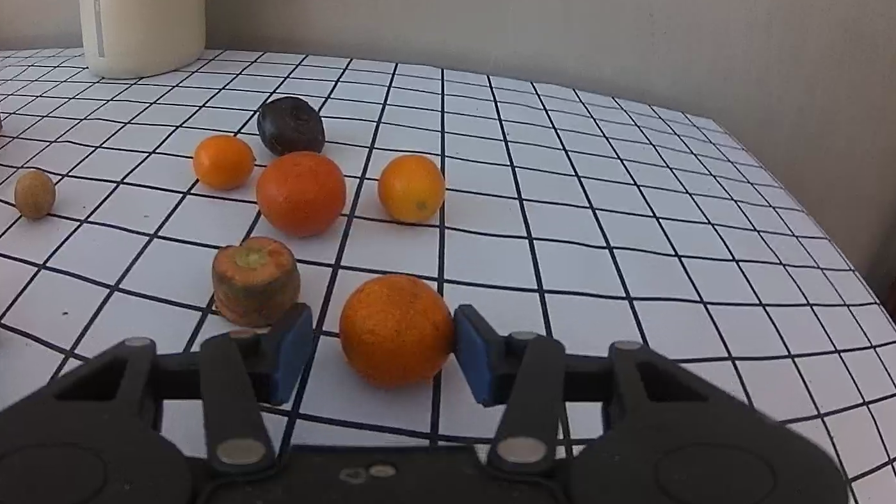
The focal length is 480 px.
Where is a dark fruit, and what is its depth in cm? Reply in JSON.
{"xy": [292, 126], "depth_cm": 28.0}
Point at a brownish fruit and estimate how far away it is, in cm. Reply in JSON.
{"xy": [35, 195], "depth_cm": 20.9}
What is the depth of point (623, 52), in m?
0.464
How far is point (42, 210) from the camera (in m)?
0.214
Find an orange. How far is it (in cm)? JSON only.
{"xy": [397, 332], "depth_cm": 13.1}
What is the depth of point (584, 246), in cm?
24.1
